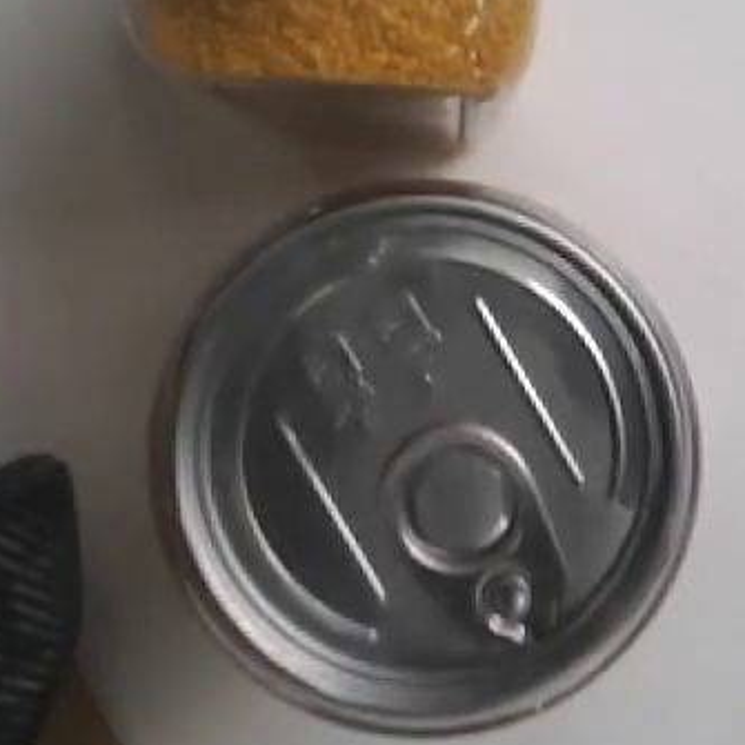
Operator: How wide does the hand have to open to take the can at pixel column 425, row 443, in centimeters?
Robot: ~7.4 centimeters
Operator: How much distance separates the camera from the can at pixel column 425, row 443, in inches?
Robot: ~5.9 inches
